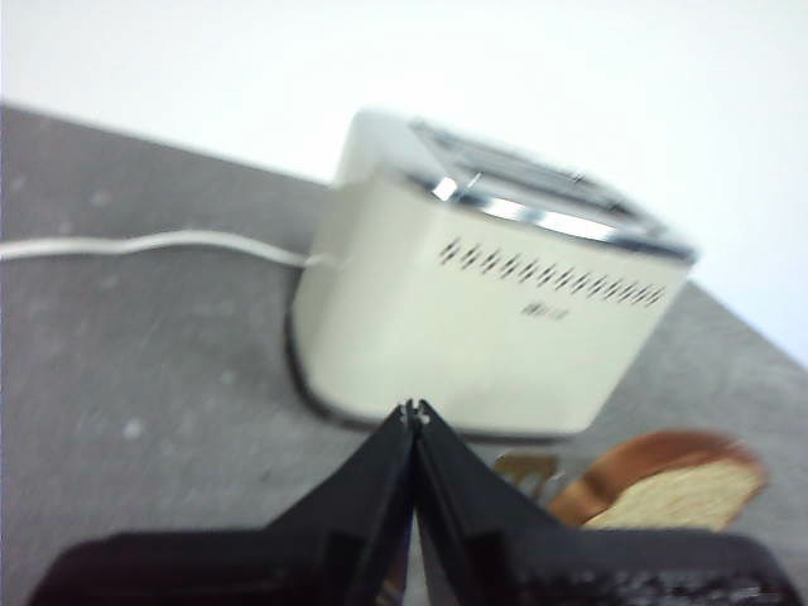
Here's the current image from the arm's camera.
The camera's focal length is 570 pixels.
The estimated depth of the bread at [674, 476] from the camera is 235 mm.
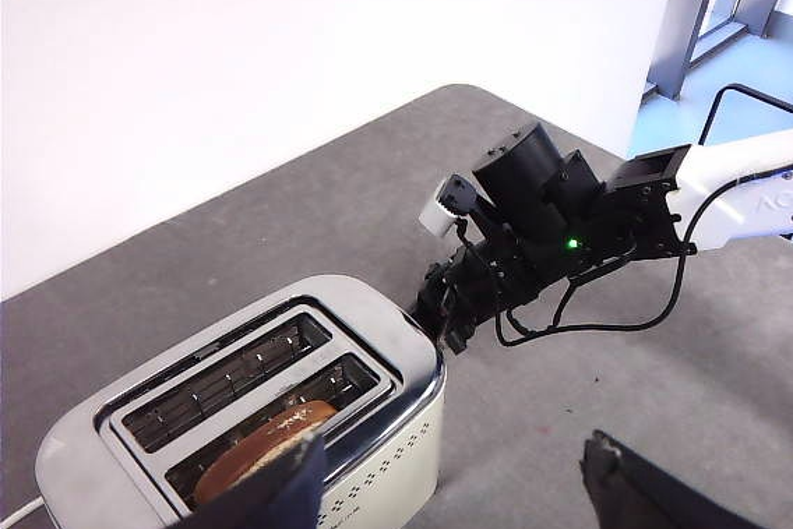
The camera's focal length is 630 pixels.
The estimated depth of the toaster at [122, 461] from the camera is 384 mm.
